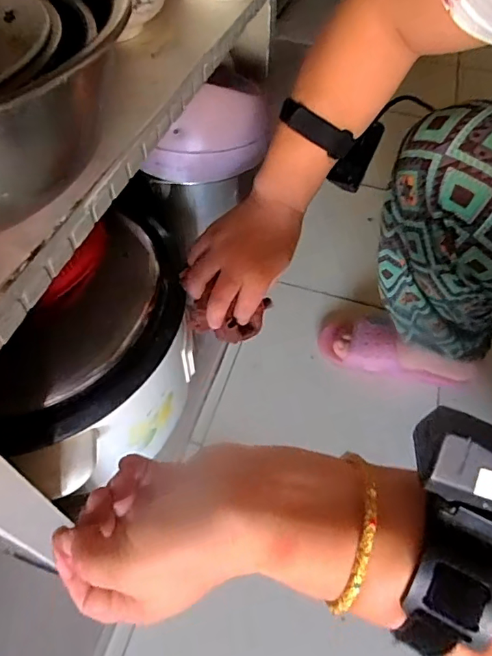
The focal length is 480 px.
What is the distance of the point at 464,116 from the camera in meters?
0.349

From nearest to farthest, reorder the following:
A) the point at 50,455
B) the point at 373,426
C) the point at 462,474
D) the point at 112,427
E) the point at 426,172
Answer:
the point at 462,474, the point at 426,172, the point at 50,455, the point at 112,427, the point at 373,426

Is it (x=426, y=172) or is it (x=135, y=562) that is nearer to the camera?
(x=135, y=562)

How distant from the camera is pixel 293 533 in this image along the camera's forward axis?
0.233 metres

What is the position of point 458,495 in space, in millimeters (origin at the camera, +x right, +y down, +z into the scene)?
(92, 68, 224)

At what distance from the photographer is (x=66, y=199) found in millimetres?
303

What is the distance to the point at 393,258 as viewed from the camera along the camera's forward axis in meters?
0.511

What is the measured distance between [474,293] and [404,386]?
26.9 cm

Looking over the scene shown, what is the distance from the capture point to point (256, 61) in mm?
617

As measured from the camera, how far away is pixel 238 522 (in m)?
0.237

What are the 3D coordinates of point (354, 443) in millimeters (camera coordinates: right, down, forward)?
(142, 138, 661)

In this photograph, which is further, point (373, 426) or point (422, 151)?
point (373, 426)

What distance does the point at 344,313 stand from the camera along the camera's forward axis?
0.755 m

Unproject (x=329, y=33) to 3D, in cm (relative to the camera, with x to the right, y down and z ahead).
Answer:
(6.6, -23.4, 34.1)

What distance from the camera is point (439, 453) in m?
0.217

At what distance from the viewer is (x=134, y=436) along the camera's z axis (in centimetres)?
50.5

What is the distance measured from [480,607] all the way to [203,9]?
21.21 inches

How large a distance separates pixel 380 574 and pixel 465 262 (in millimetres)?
269

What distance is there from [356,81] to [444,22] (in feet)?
0.243

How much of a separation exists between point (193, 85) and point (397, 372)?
0.473 m

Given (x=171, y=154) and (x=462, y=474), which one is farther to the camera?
(x=171, y=154)

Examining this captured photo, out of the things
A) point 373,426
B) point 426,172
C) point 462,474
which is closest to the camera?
point 462,474

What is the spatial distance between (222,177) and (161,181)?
70mm
